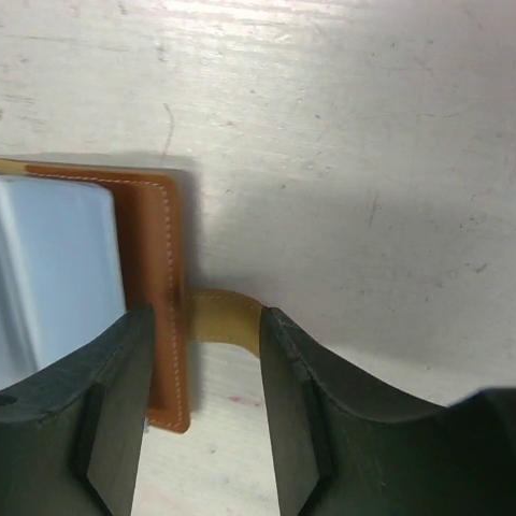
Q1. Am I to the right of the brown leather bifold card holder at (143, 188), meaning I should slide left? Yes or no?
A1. yes

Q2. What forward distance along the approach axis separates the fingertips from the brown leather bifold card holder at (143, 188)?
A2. 35 millimeters

